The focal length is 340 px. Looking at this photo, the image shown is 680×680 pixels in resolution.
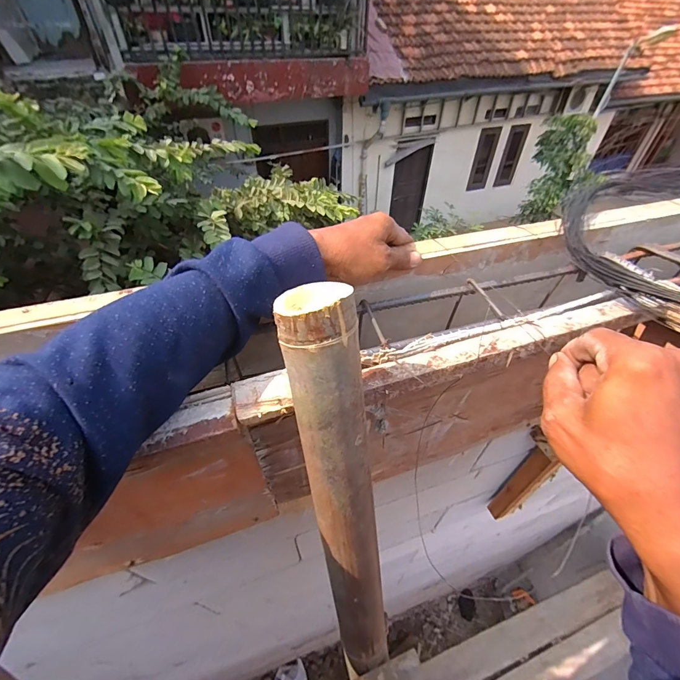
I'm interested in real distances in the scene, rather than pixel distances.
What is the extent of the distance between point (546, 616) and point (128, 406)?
2.264 m

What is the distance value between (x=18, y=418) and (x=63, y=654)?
858 mm

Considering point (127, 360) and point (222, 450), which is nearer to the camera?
point (127, 360)

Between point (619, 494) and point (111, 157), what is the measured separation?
2.377 meters

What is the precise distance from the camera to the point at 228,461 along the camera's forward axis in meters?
0.360

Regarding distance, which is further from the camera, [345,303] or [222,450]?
[222,450]

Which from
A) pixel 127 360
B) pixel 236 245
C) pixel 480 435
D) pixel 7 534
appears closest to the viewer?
pixel 7 534

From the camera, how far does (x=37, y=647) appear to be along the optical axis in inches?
24.18

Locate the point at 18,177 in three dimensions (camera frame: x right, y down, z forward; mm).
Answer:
(-1044, -527, 1130)

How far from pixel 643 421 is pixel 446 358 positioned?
0.148m

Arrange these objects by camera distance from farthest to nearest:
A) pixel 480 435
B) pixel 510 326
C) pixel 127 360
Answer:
pixel 480 435 → pixel 510 326 → pixel 127 360

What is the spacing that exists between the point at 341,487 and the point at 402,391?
95mm

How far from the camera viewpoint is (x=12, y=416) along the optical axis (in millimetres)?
184

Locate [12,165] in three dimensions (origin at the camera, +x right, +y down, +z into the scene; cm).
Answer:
(-102.3, -54.4, 108.9)

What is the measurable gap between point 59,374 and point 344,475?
0.641 feet

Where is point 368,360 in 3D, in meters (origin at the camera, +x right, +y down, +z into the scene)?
(0.026, 0.019, 0.313)

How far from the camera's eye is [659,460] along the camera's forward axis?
17.3 cm

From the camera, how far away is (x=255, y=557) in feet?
2.081

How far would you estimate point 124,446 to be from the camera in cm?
22.4

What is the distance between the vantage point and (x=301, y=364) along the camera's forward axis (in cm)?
22.0

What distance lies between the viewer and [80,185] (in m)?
2.189

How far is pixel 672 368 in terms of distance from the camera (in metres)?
0.179

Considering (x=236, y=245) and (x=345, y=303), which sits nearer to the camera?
(x=345, y=303)
